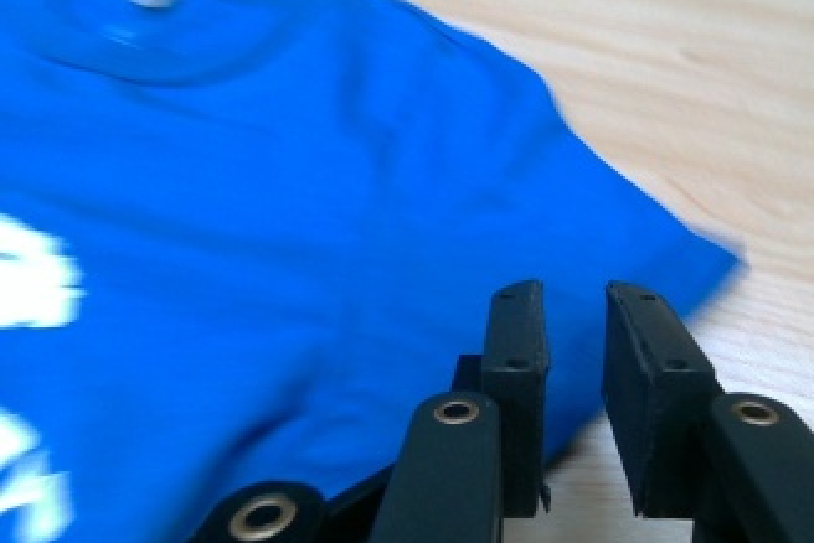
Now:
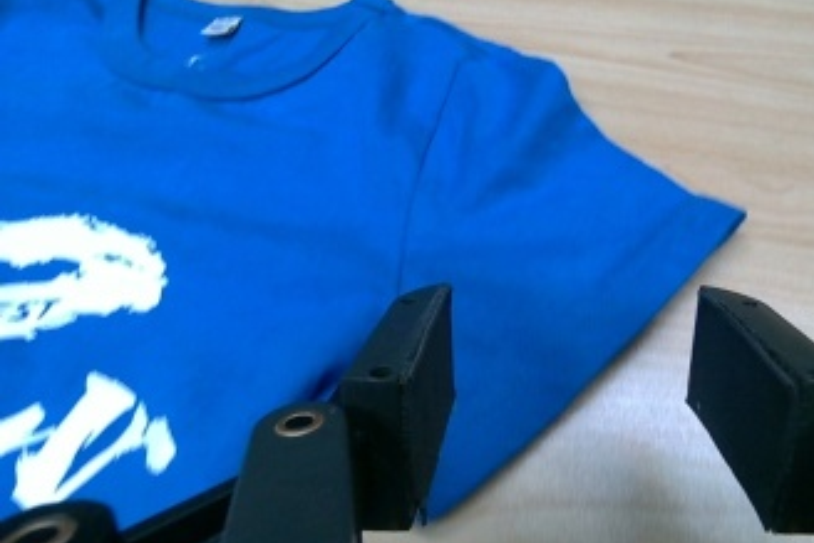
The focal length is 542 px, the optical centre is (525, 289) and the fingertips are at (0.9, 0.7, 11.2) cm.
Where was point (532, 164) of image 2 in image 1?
[509, 182]
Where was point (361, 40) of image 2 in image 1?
[317, 23]
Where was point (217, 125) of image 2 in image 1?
[144, 112]
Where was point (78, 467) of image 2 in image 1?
out of view
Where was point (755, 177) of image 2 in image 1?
[765, 200]
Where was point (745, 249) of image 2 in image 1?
[749, 281]
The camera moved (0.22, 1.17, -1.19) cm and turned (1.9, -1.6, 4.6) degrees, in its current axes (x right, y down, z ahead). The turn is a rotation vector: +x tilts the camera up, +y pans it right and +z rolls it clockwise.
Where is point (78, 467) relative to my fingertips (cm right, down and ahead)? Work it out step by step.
In image 1: out of view, so can't triangulate
Depth by eye ≈ 12.9 cm
Right of the camera ≈ -10.8 cm
Down from the camera ≈ 4.3 cm
From the fingertips = (right, down, depth) − fingertips = (-10.8, 4.3, 12.9) − (0.9, 0.7, 11.2) = (-11.7, 3.6, 1.7) cm
If I closed now, would that point be between the fingertips? no
